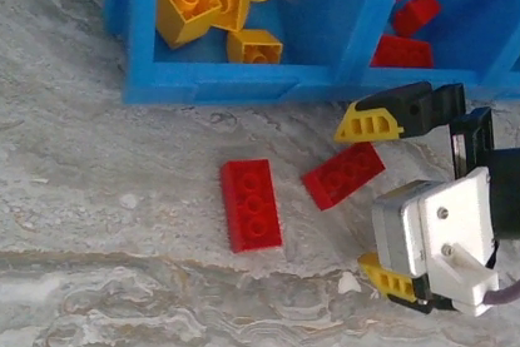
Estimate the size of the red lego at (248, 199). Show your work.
Physical size: about 6.4 cm
Opposite edges: (242, 160), (257, 249)
Size in pixels = sqrt((257 - 242)^2 + (249 - 160)^2) = 90 px
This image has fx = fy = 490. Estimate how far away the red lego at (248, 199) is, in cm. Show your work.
Depth = focal length * physical size / size in pixels = 490 * 6.4 / 90 = 34.8 cm
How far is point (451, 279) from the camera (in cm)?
25.2
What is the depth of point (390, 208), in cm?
24.9
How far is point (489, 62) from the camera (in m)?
0.413
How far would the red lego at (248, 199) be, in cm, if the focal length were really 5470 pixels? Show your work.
Depth = focal length * physical size / size in pixels = 5470 * 6.4 / 90 = 389.0 cm
